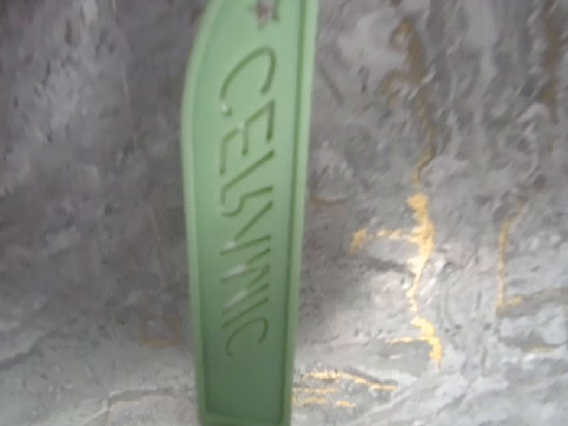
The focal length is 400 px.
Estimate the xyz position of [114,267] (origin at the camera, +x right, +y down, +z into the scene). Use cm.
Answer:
(-4.7, 1.4, 10.5)

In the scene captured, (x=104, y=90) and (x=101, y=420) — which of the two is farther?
(x=101, y=420)

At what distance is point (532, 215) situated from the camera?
0.102 m

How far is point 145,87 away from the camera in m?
0.093

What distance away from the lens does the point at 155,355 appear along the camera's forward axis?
113 millimetres

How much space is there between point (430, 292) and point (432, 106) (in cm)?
4.4

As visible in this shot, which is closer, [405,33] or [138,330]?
[405,33]

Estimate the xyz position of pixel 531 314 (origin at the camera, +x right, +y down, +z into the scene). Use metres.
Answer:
(0.063, 0.025, 0.109)

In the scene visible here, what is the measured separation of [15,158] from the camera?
9.7 cm

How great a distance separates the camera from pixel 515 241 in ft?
0.340

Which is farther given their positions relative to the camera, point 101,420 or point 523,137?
point 101,420

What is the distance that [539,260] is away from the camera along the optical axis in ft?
0.345

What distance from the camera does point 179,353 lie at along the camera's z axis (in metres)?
0.113

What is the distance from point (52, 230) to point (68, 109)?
31mm

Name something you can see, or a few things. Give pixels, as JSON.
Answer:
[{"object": "mint-green knife", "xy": [249, 223]}]

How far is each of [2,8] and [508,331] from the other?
145mm

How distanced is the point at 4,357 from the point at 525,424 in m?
0.159

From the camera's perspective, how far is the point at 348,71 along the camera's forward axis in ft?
0.305
